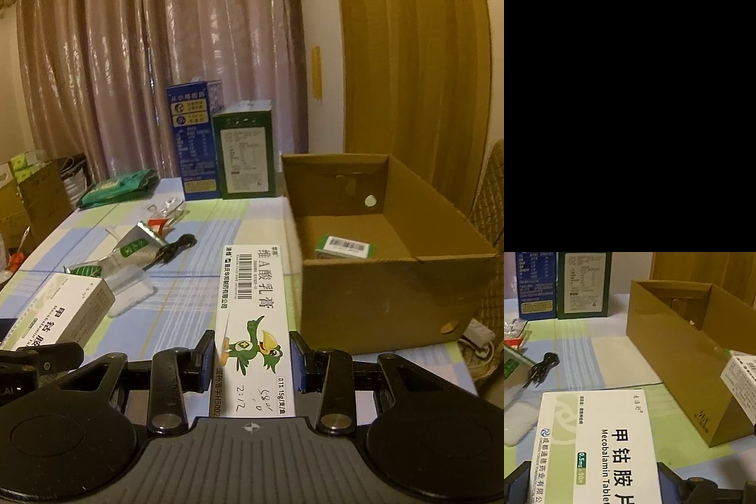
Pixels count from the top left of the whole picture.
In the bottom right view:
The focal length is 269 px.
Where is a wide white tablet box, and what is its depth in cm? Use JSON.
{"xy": [597, 456], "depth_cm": 14.4}
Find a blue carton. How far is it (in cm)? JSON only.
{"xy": [536, 262], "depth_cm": 53.1}
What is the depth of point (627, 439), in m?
0.15
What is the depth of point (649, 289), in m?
0.52
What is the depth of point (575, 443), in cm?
15.1
